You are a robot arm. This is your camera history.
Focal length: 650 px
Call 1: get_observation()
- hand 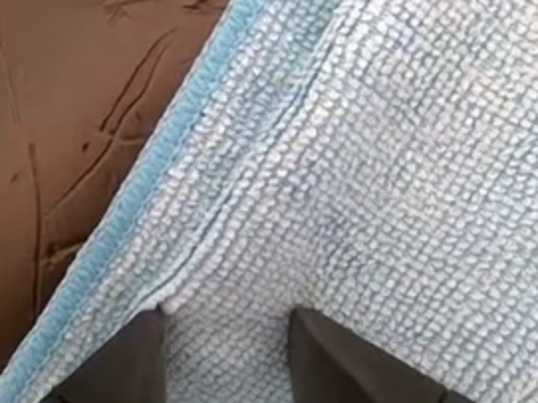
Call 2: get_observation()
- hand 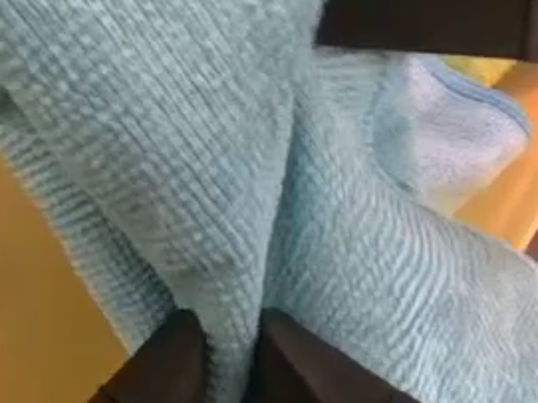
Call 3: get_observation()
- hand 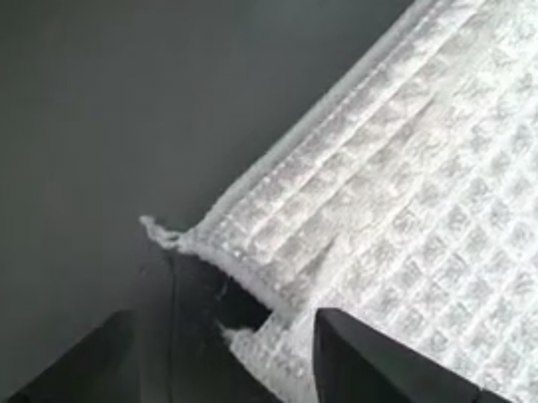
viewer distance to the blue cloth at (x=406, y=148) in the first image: 117 mm.
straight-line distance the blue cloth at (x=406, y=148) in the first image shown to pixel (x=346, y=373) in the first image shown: 49 mm.
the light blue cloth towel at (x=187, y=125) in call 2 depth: 97 mm.
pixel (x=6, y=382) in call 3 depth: 147 mm.
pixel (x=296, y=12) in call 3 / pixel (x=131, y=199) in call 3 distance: 58 mm.
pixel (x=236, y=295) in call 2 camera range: 100 mm.
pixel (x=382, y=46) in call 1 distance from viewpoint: 115 mm.
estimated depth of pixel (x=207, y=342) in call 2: 100 mm.
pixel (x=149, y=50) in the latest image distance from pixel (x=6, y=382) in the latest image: 87 mm.
